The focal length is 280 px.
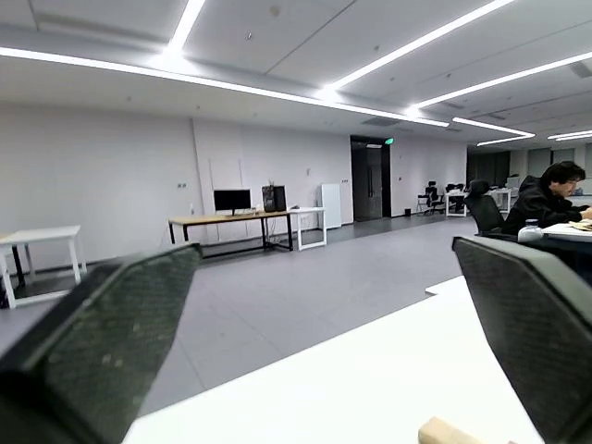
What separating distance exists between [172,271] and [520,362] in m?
0.089

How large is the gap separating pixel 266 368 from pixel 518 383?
1.482 ft

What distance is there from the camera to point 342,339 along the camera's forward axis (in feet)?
1.770

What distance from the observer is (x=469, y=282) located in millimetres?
87

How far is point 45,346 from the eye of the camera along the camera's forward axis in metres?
0.049

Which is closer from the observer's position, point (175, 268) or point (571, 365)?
point (571, 365)

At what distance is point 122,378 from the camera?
0.061 metres

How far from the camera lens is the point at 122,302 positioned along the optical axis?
0.062 m

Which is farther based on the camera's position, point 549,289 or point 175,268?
point 175,268

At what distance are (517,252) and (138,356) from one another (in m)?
0.093

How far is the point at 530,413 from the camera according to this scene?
62 mm

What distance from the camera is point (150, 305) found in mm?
68

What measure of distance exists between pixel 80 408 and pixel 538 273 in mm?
95

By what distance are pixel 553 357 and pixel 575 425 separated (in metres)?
0.012

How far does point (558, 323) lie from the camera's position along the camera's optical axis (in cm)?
5.3

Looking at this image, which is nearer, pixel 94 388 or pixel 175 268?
pixel 94 388

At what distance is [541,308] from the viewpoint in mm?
57

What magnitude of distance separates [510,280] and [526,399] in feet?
0.088

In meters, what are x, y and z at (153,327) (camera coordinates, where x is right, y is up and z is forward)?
(-0.037, -0.023, 0.069)

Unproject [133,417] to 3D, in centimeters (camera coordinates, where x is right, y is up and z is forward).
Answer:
(-3.9, -4.1, 6.3)

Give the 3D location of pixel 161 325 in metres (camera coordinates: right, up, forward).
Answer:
(-0.037, -0.023, 0.072)
